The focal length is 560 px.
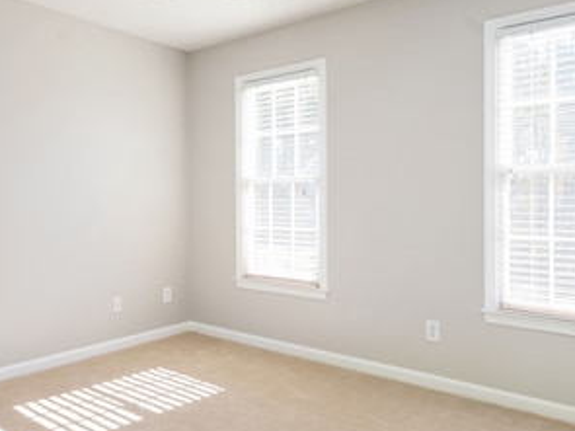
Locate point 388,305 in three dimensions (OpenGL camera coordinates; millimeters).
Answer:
(654, -594, -3798)

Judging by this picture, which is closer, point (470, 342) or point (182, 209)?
point (470, 342)

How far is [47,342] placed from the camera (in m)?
3.79

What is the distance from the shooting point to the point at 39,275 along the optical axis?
12.2 ft

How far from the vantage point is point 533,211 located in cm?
325

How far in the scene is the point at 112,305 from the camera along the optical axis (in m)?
4.26

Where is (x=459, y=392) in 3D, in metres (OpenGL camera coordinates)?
(1.02, -1.07, -3.51)

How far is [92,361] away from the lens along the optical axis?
156 inches

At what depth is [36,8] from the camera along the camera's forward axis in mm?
3629

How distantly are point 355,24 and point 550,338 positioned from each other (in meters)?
2.30

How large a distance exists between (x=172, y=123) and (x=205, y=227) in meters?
0.95

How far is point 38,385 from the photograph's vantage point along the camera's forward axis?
3.43 metres

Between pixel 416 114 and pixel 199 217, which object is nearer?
pixel 416 114

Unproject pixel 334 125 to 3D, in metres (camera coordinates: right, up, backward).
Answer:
(0.32, 0.64, -4.01)

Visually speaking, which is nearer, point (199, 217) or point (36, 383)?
point (36, 383)

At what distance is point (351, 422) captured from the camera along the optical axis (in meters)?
3.07

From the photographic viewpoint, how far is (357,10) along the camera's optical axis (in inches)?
152

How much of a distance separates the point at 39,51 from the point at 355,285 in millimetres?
2732

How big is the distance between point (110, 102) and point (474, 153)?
105 inches

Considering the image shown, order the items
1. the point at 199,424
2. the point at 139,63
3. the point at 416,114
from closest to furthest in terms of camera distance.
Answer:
the point at 199,424 < the point at 416,114 < the point at 139,63

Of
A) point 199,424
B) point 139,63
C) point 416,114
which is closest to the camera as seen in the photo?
point 199,424

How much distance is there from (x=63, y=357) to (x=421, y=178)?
2.77 meters

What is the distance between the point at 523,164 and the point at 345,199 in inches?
46.0
